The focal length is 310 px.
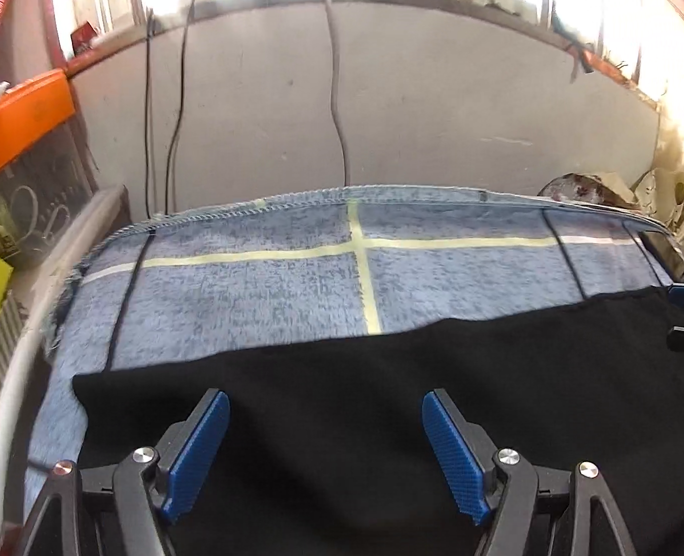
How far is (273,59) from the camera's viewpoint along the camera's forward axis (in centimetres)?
29.9

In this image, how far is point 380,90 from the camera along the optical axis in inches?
13.59

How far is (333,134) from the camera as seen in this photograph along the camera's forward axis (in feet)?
1.259

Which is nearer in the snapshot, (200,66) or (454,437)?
(454,437)

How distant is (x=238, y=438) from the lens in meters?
0.113

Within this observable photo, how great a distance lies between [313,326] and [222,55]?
1.139 feet

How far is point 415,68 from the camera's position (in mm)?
324

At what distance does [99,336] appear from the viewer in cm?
15.3

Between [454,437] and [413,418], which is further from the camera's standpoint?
[413,418]

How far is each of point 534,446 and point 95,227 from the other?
47.3 cm

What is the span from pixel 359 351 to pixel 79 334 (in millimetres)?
191

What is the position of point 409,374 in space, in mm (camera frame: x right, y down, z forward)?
(33, 46, 142)

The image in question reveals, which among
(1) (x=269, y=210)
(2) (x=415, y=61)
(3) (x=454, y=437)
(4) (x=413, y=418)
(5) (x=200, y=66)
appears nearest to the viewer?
(3) (x=454, y=437)

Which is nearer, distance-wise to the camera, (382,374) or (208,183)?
(382,374)

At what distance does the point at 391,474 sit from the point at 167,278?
179 mm

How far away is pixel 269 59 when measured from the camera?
11.76 inches

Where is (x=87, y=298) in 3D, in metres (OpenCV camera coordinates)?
(-0.192, 0.010, 0.175)

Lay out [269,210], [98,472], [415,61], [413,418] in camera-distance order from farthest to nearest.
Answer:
[415,61] > [269,210] > [413,418] > [98,472]

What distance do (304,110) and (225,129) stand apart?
106mm

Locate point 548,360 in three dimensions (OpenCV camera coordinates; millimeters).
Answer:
(120, 44, 145)

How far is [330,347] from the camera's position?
0.505 feet

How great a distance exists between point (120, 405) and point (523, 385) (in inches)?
8.11

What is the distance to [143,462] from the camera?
58 mm
